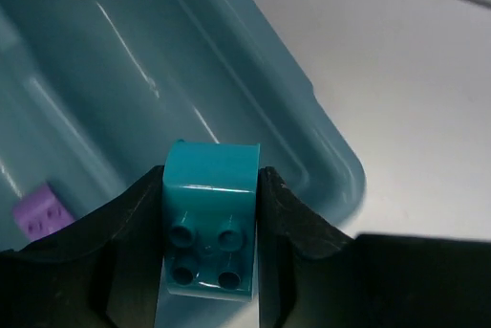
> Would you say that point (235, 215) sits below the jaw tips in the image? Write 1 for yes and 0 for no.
1.
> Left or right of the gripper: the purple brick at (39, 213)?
Should be left.
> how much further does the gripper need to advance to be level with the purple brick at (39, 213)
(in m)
0.046 metres ahead.
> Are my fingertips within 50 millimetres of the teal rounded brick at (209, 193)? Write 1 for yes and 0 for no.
1
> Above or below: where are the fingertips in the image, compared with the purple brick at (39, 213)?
The fingertips appear above the purple brick at (39, 213) in the image.
